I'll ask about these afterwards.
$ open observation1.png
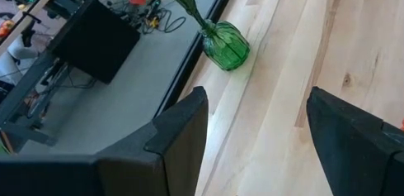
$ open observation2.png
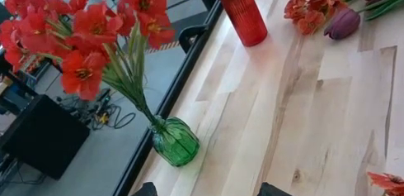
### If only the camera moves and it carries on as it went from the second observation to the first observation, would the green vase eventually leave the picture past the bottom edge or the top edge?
The top edge

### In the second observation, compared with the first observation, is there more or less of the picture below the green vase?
Less

